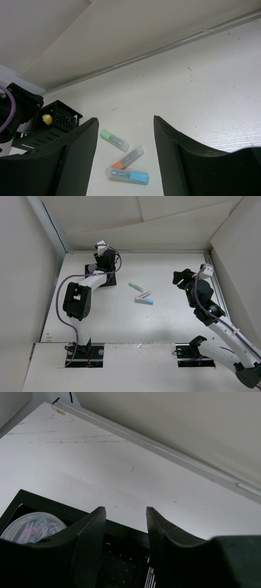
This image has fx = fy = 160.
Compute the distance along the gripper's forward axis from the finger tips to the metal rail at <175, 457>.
The metal rail at <175, 457> is 8.8 in ahead.

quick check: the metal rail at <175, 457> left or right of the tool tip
I'd say right.

